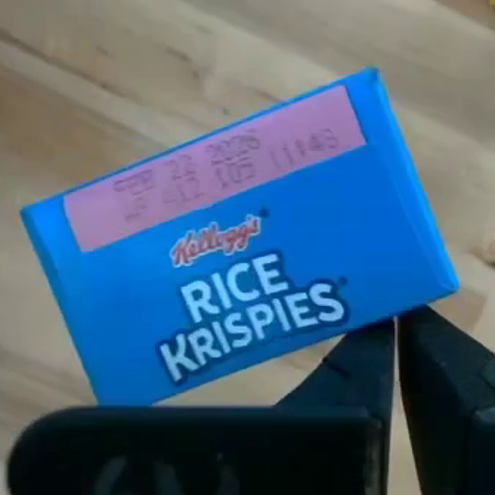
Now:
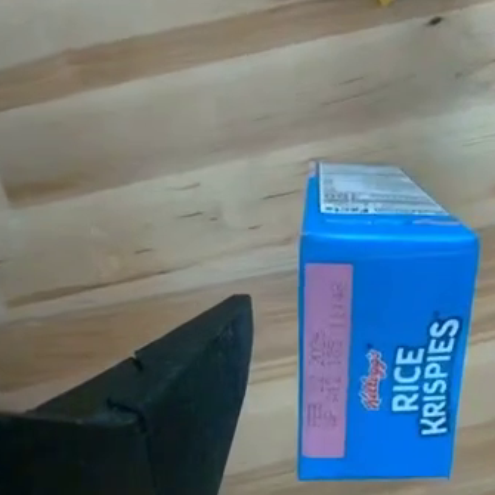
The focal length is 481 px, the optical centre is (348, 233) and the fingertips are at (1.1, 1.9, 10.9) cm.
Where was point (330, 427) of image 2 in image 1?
[126, 214]
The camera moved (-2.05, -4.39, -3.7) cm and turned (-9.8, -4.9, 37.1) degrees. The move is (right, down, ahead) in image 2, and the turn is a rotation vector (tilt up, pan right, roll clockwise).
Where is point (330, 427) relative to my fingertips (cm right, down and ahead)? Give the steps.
In image 1: (126, 214)
Lens distortion: small
Without the rotation = (126, 214) rotated by (9.8, 4.9, -37.1) degrees = (179, 260)
Disparity in y = 260 - 427 = -167 px
Pixels from centre = 260 - 233 = 27 px
Depth = (focal length * move down - pixels from centre * move ahead) / disparity = (481 * (-4.39) - 27 * (-3.7)) / (-167) = (-2111.59 - (-99.9)) / (-167) = -2011.69 / (-167) = 12.0 cm
Right of the camera = (x - centre x) * depth / focal length = (330 - 348) * 12.0 / 481 = -0.4 cm
Down from the camera = (y - centre y) * depth / focal length = (427 - 233) * 12.0 / 481 = 4.8 cm
Offset = (right, down, depth) - fingertips = (-0.4, 4.8, 12.0) - (1.1, 1.9, 10.9) = (-1.5, 2.9, 1.1) cm
Between the fingers? no
